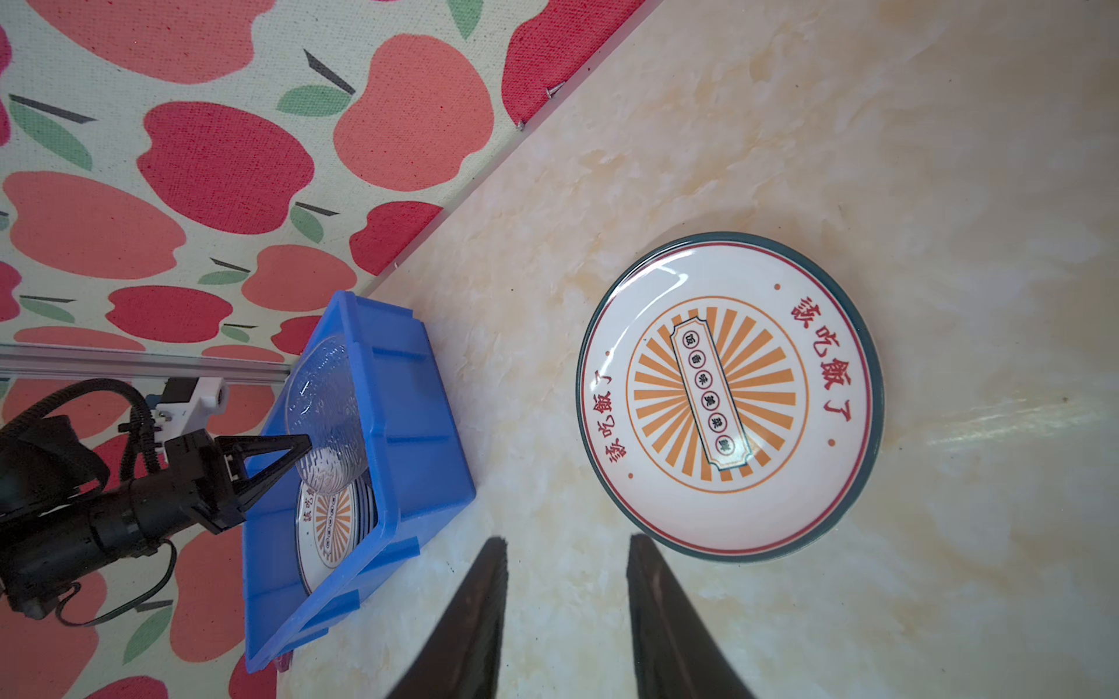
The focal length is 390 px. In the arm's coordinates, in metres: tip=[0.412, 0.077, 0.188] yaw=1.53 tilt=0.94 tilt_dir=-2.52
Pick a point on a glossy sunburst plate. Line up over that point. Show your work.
Glossy sunburst plate: pixel (728, 384)
Where the gripper would land: (755, 481)
Gap right in the picture ~ -0.009 m
Gap up in the picture ~ 0.052 m
Picture right, in the arm's axes = (cos(yaw), sin(yaw)) = (cos(1.53), sin(1.53)) = (0.041, 0.999)
Picture up, in the arm's axes = (-sin(yaw), cos(yaw)) = (-0.999, 0.041)
Move = gap right * picture right + gap up * picture up = -0.009 * (0.041, 0.999) + 0.052 * (-0.999, 0.041) = (-0.052, -0.007) m
Target = tip + move = (0.412, 0.077) + (-0.052, -0.007) = (0.360, 0.070) m
Distance to move = sqrt((-0.052)**2 + (-0.007)**2) = 0.052 m
Lined up before moving (within 0.02 m)? 0.052 >= 0.02, so no
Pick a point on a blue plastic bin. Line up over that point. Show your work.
Blue plastic bin: pixel (421, 479)
Where the gripper would land: (755, 481)
Gap right in the picture ~ -0.261 m
Gap up in the picture ~ -0.012 m
Picture right, in the arm's axes = (cos(yaw), sin(yaw)) = (cos(1.53), sin(1.53)) = (0.041, 0.999)
Picture up, in the arm's axes = (-sin(yaw), cos(yaw)) = (-0.999, 0.041)
Move = gap right * picture right + gap up * picture up = -0.261 * (0.041, 0.999) + (-0.012) * (-0.999, 0.041) = (0.001, -0.261) m
Target = tip + move = (0.412, 0.077) + (0.001, -0.261) = (0.413, -0.184) m
Distance to move = sqrt(0.001**2 + (-0.261)**2) = 0.261 m
Lined up before moving (within 0.02 m)? 0.261 >= 0.02, so no
